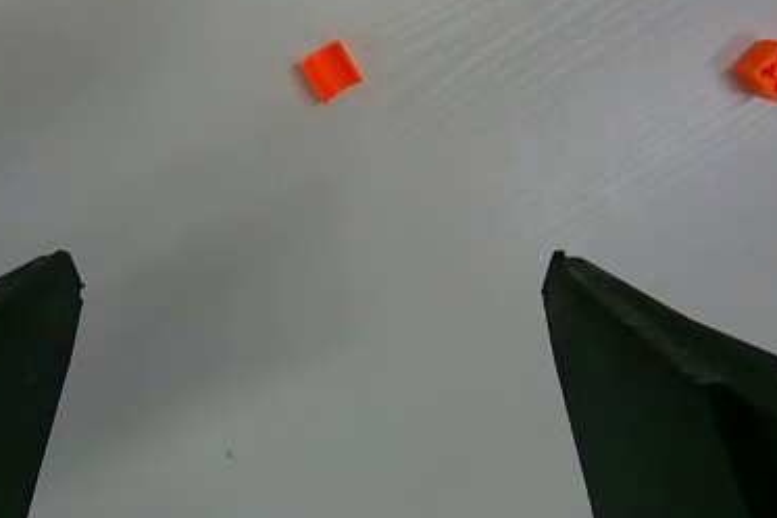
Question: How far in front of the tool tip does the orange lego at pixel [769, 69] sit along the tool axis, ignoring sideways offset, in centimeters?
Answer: 13.2 centimeters.

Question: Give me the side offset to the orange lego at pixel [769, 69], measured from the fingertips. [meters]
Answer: Right 0.160 meters.

